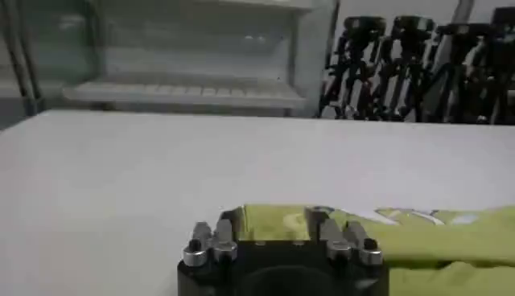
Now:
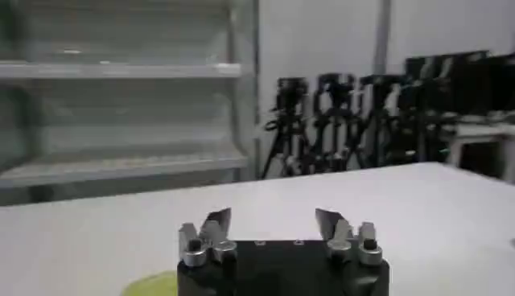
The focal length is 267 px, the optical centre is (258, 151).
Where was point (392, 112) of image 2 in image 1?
[468, 70]
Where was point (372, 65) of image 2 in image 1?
[454, 14]
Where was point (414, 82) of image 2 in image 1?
[507, 36]
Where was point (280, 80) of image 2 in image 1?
[349, 19]
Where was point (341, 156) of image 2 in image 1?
[399, 112]
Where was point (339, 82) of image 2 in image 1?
[418, 27]
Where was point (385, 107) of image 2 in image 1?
[464, 63]
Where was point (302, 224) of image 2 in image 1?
[394, 164]
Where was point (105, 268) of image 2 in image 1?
[210, 174]
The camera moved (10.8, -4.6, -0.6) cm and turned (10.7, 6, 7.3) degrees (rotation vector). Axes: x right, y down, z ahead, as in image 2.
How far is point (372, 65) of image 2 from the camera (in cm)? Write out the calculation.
Match in image 1: (454, 14)
Lens distortion: small
Without the rotation = (454, 14) rotated by (-10.7, -6, -7.3) degrees = (388, 60)
Disparity in x = 388 - 372 = 16 px
Pixels from centre = 388 - 258 = 130 px
Depth = (focal length · move right - pixels from centre · move ahead) / disparity = (267 · 10.8 - 130 · (-0.6)) / 16 = (2883.6 - (-78)) / 16 = 2961.6 / 16 = 185.1 cm
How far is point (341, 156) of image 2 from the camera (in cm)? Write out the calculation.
Match in image 1: (399, 112)
Lens distortion: small
Without the rotation = (399, 112) rotated by (-10.7, -6, -7.3) degrees = (361, 148)
Disparity in x = 361 - 341 = 20 px
Pixels from centre = 361 - 258 = 103 px
Depth = (focal length · move right - pixels from centre · move ahead) / disparity = (267 · 10.8 - 103 · (-0.6)) / 20 = (2883.6 - (-61.8)) / 20 = 2945.4 / 20 = 147.3 cm
